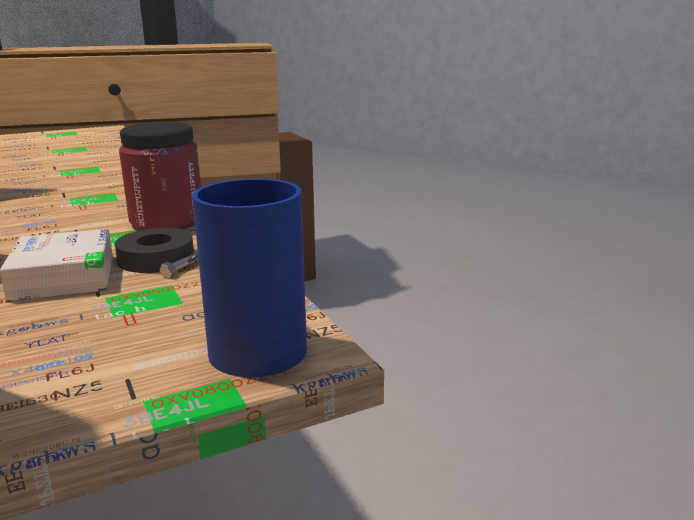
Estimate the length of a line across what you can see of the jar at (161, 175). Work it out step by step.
Actual size: about 7.7 cm
Endpoints: (123, 180), (199, 172)
Size in the image = sqrt((199 - 123)^2 + (180 - 172)^2) = 76 px
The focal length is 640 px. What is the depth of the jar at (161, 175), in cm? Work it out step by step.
Distance from the camera = focal length * actual size / size in the image = 640 * 7.7 / 76 = 64.8 cm
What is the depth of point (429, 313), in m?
2.038
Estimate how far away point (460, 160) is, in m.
4.013
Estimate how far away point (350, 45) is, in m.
4.153
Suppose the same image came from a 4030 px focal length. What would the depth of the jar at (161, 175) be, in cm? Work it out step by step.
Distance from the camera = focal length * actual size / size in the image = 4030 * 7.7 / 76 = 408.3 cm
